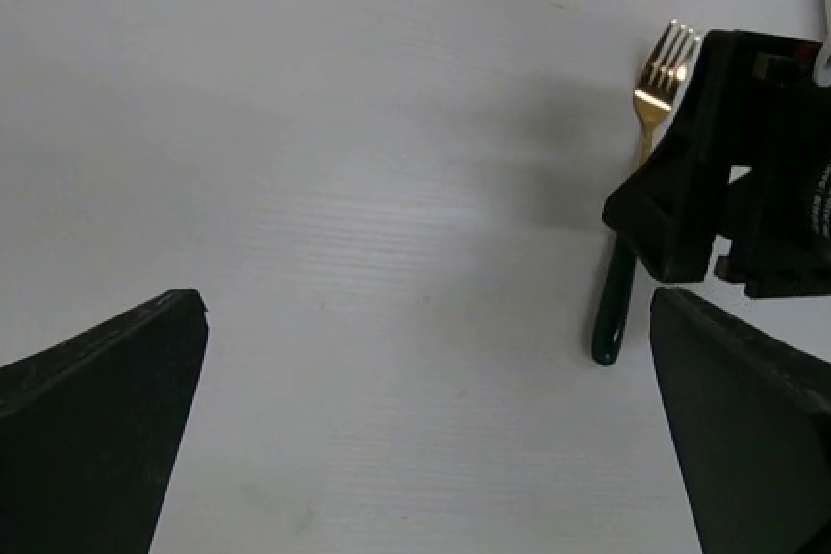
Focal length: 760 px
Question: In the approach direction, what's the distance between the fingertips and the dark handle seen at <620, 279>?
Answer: 131 mm

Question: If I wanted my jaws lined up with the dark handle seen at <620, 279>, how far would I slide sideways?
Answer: Right: 90 mm

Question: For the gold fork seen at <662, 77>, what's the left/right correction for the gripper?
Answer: Right: 124 mm

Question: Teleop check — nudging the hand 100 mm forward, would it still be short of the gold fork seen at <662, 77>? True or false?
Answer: True

